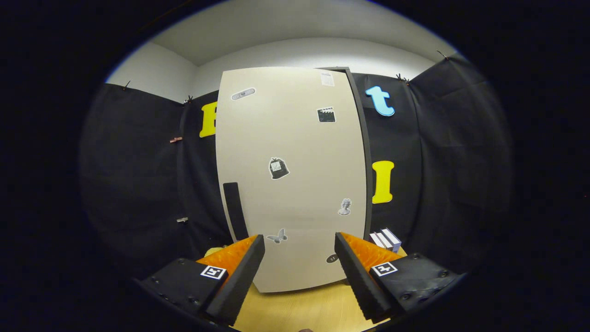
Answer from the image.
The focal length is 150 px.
Input: Give the depth of the shoe cabinet near [290, 180] relative to the camera. Report lengths in centimetres. No need to be exact.
Output: 33 cm
Input: How far is the spot at pixel [387, 128] from where the picture was taken? Report lengths in centimetres. No need to be exact.
Output: 82 cm
Input: I want to know how far the spot at pixel [321, 115] is from the camera. Report lengths in centimetres. No need to be exact.
Output: 34 cm
Input: I wonder if the spot at pixel [210, 108] is further away from the camera than the spot at pixel [211, 268].
Output: yes
Input: Distance of the shoe cabinet near [290, 180] relative to the spot at pixel [211, 268]? Report lengths in centimetres. No need to be exact.
Output: 27 cm
Input: The spot at pixel [283, 124] is how far from the camera? Report lengths in centimetres. No need to be exact.
Output: 32 cm
Input: From where this photo was taken, how far away is the spot at pixel [191, 111]? Report lengths in centimetres. No need to be exact.
Output: 92 cm
Input: What's the distance from my viewpoint to the spot at pixel [386, 85]? Report lengths in centimetres. No need to be exact.
Output: 82 cm
